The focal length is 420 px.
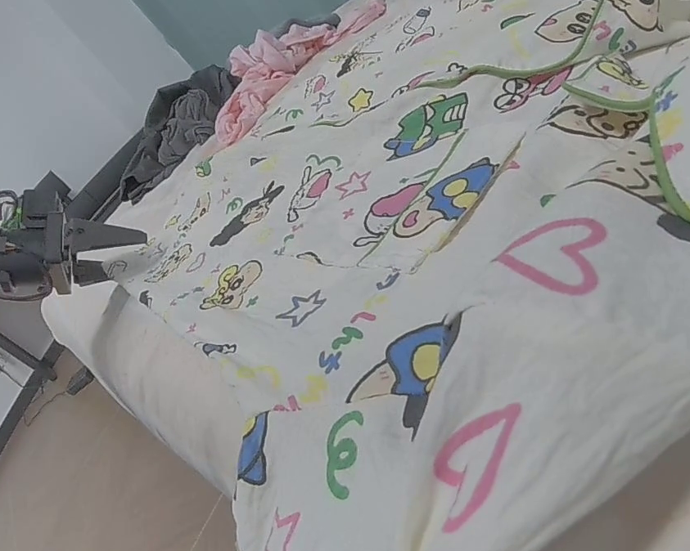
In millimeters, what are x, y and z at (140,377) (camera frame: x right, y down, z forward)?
(-145, 68, 280)

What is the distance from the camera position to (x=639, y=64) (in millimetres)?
161

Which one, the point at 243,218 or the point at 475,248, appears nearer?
the point at 475,248

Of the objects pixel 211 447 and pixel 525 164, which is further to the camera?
pixel 211 447

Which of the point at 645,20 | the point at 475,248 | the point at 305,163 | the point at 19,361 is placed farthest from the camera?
the point at 19,361

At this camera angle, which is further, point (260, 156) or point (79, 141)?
point (79, 141)

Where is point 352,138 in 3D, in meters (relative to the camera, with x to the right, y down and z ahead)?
(0.004, -0.089, 0.274)

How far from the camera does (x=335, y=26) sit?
2.756ft

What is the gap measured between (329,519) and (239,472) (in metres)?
0.05

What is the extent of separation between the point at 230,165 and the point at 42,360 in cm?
268.8

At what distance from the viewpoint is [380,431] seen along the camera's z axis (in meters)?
0.10

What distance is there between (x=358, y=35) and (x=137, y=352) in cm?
63.9

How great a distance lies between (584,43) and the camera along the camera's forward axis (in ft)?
0.58

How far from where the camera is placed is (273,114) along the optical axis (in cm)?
51.3

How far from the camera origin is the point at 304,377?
0.470ft

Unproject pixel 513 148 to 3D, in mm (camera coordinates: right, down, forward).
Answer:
(71, -56, 173)

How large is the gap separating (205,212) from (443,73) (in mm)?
241

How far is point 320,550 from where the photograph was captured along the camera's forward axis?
3.54 inches

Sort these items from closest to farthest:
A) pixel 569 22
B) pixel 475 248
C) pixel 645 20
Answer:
1. pixel 475 248
2. pixel 645 20
3. pixel 569 22

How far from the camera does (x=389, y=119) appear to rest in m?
0.26

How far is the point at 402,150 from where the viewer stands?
0.23 metres

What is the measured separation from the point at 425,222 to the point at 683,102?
0.10m

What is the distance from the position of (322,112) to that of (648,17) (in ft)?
0.95
